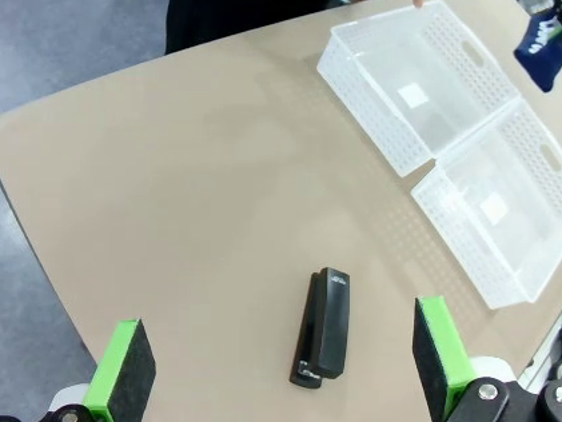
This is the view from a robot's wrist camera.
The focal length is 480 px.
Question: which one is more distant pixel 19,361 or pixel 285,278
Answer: Pixel 19,361, it's more distant.

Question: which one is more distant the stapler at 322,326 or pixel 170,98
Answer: Pixel 170,98, it's more distant.

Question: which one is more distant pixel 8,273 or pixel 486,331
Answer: Pixel 8,273, it's more distant.

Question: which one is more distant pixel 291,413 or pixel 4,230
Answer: Pixel 4,230, it's more distant.

